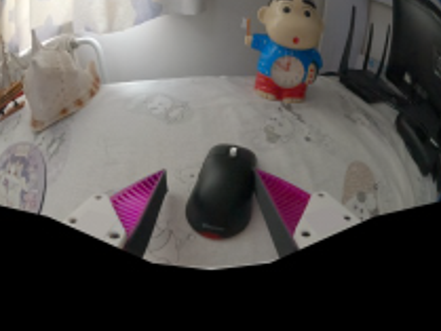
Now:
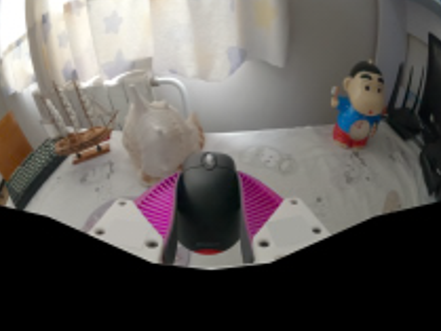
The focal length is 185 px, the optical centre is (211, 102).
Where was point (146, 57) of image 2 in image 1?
[71, 21]
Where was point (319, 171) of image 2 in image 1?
[223, 122]
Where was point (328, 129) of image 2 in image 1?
[249, 80]
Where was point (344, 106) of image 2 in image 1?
[262, 42]
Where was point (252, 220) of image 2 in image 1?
on the gripper
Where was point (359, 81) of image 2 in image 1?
[277, 5]
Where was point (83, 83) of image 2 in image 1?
[21, 51]
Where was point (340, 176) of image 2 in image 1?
[257, 130]
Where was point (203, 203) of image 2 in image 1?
moved
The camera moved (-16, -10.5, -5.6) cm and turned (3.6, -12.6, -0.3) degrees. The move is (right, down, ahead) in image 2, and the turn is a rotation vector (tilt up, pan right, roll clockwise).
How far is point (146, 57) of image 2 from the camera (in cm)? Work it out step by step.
In image 1: (71, 21)
Lens distortion: too large to triangulate
Depth: about 66.2 cm
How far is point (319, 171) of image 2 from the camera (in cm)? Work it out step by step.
In image 1: (223, 122)
Lens distortion: too large to triangulate
Depth: about 34.3 cm
